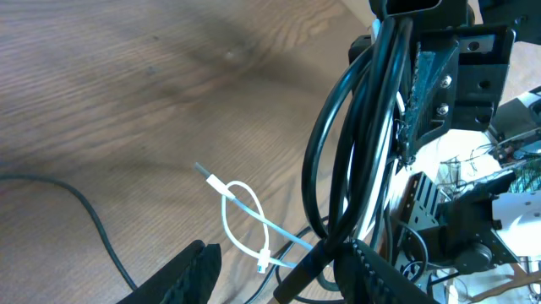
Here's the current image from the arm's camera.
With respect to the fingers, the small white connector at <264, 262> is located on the left.
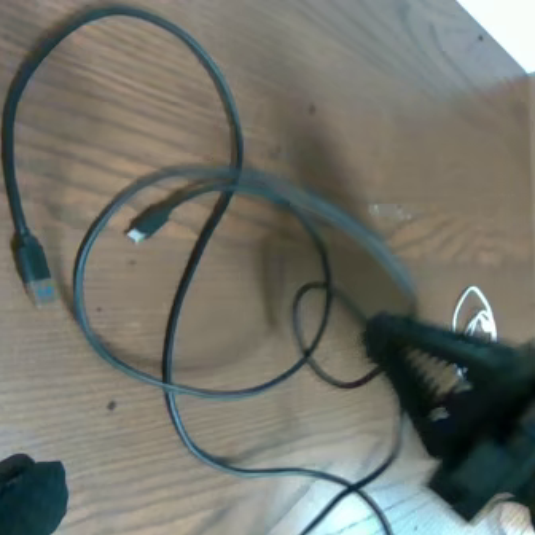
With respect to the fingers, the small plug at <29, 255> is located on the left.
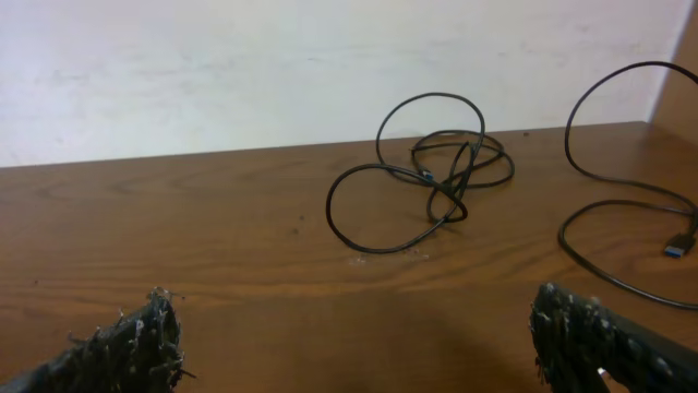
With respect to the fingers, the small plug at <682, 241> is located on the right.
